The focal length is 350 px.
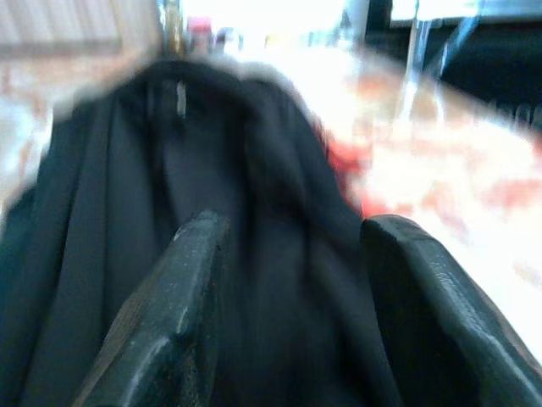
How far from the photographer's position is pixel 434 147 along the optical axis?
351mm

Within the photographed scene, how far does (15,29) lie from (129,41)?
269mm

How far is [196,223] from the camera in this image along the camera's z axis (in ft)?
0.27

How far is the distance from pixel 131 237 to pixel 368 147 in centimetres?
26.3

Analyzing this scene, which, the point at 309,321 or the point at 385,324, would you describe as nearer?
the point at 385,324

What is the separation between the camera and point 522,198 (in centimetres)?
26.7

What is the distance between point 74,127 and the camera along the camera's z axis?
0.710 ft

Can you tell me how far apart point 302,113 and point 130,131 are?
0.10 meters

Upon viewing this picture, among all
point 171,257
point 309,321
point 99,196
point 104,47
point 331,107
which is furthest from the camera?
point 104,47

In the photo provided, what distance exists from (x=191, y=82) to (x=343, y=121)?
23.5cm

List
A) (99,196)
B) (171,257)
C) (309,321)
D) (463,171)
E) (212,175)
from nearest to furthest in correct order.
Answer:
(171,257)
(309,321)
(99,196)
(212,175)
(463,171)

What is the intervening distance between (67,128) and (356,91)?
1.405ft

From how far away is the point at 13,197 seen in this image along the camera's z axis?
0.912ft

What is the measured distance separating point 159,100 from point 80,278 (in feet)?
0.44

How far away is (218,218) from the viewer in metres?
0.09

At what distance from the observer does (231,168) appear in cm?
20.7

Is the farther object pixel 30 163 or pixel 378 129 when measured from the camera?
pixel 378 129

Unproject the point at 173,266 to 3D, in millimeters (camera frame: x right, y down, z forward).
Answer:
(-19, 12, 65)

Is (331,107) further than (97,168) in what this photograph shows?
Yes

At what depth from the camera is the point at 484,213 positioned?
25.2cm

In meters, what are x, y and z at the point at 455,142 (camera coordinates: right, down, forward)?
(0.190, -0.061, 0.360)

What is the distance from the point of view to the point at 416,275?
0.07m

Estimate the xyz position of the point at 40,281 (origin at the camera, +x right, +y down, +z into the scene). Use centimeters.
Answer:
(-9.1, 3.1, 13.4)
